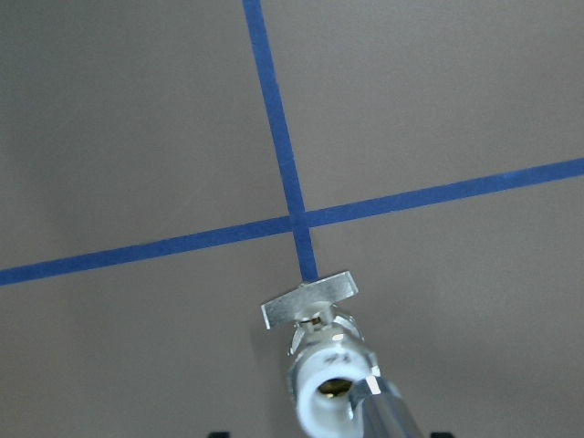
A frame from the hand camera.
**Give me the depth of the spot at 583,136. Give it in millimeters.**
242 millimeters

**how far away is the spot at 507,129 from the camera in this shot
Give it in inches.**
9.6 inches

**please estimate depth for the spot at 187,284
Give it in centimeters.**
26.3 centimeters

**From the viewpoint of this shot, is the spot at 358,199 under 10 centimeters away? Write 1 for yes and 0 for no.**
0

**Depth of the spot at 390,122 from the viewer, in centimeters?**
24.6 centimeters

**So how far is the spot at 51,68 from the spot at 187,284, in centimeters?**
15.4 centimeters

